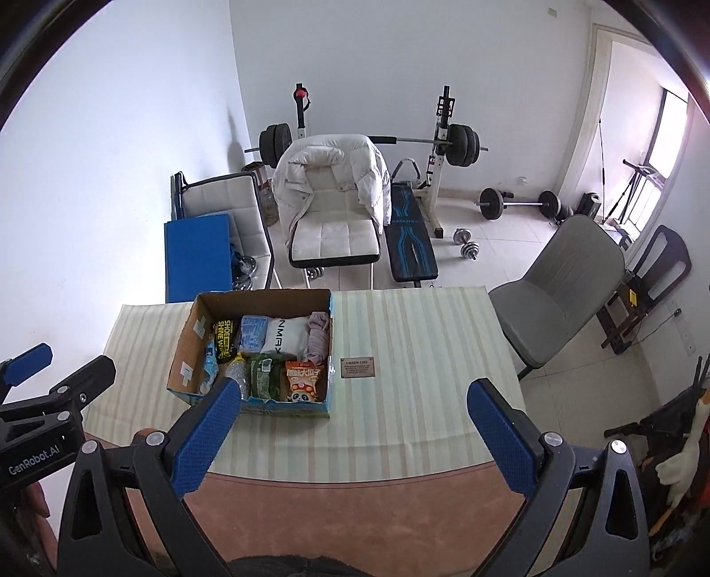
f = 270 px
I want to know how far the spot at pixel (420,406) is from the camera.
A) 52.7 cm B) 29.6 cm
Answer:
A
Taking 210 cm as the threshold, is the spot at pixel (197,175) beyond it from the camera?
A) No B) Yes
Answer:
A
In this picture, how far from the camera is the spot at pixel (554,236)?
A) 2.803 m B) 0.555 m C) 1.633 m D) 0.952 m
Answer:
D
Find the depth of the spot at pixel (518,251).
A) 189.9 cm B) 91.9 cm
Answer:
A
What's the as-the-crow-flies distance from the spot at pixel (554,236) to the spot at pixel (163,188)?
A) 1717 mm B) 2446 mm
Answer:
A
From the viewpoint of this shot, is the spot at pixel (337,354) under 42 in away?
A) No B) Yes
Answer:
B
